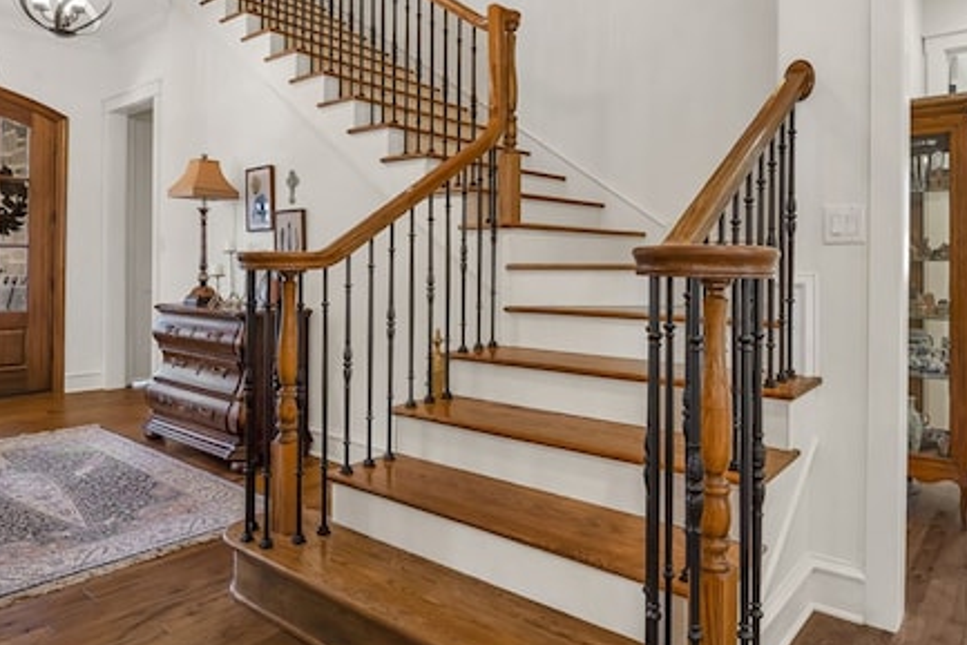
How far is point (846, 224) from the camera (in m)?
2.197
